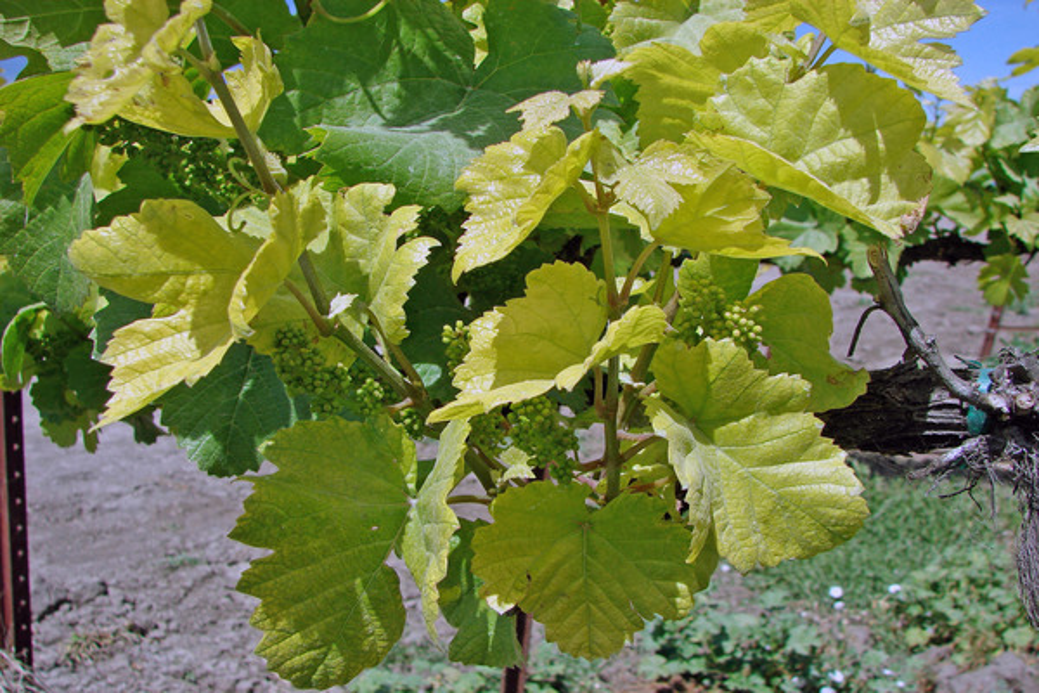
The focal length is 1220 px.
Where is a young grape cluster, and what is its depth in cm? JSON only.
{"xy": [180, 160], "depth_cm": 62.1}
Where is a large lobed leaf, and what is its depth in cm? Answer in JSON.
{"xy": [328, 548], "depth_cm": 52.7}
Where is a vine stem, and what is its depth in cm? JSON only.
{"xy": [923, 340], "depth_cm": 63.0}
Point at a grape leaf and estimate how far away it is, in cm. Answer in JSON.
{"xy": [825, 139], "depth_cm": 51.8}
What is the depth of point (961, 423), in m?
0.66
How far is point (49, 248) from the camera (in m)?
0.69
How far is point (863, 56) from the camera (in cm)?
51.1
